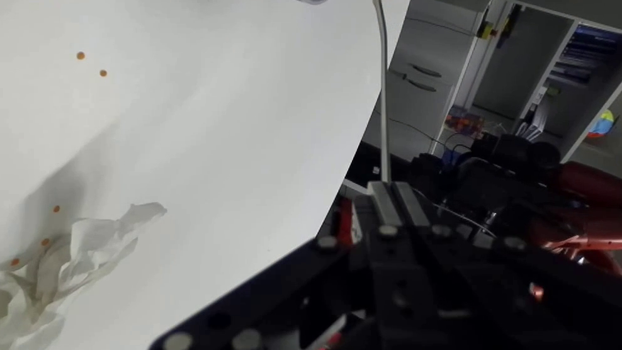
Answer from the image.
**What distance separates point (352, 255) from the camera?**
12 cm.

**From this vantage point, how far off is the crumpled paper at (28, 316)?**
24 cm.

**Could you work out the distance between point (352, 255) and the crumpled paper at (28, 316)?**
22 cm.

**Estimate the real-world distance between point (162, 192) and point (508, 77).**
258 cm.

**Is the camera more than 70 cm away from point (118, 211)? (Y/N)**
N.

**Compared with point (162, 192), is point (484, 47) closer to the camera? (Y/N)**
N.

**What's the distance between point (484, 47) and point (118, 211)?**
239 cm.

